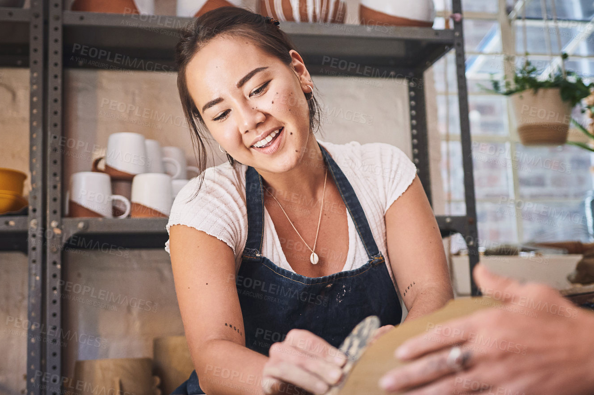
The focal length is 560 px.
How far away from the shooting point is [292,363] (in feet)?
2.12

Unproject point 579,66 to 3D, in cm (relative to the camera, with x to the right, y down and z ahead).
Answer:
(158, -73, 313)

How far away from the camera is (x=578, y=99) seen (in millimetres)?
2155

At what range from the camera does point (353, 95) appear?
6.98 feet

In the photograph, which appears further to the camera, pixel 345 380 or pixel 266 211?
pixel 266 211

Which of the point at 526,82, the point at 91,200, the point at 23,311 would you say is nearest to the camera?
the point at 91,200

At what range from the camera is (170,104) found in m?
1.97

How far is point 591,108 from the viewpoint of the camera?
7.50ft

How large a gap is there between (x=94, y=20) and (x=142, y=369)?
98cm

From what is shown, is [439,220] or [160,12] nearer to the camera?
[439,220]

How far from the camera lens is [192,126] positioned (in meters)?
1.34

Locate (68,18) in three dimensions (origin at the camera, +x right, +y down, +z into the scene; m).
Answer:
(-0.63, -0.49, 1.56)

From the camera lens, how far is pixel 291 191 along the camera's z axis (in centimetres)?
136

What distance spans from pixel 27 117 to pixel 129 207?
61 cm

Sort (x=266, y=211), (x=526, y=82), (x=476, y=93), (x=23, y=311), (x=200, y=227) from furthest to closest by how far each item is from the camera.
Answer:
(x=476, y=93)
(x=526, y=82)
(x=23, y=311)
(x=266, y=211)
(x=200, y=227)

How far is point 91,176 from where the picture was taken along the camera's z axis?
5.03ft

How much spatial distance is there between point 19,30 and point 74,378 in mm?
1012

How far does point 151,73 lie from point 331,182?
925mm

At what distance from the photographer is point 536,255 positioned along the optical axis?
2.22 meters

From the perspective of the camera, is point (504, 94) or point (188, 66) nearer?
point (188, 66)

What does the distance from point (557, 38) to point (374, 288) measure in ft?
7.58

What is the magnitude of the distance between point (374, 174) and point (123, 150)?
0.74 metres

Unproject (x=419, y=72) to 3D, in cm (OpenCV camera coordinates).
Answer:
(45, -46, 208)
